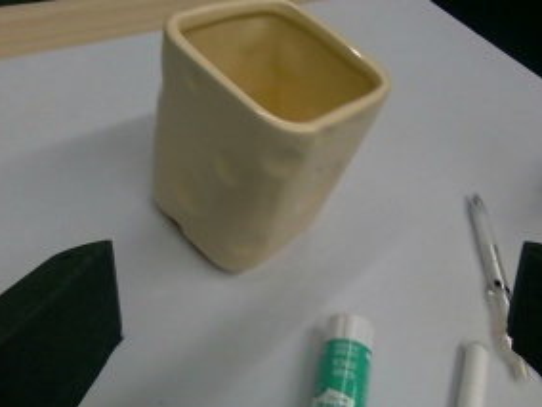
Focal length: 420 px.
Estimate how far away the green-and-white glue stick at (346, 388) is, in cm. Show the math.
True size: about 2.4 cm
Opposite edges: (315, 385), (367, 390)
Size in pixels = sqrt((367 - 315)^2 + (390 - 385)^2) = 52 px
Depth = focal length * true size / size in pixels = 420 * 2.4 / 52 = 19.4 cm
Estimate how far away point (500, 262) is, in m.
0.29
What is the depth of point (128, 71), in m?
0.31
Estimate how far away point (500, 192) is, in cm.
35.9
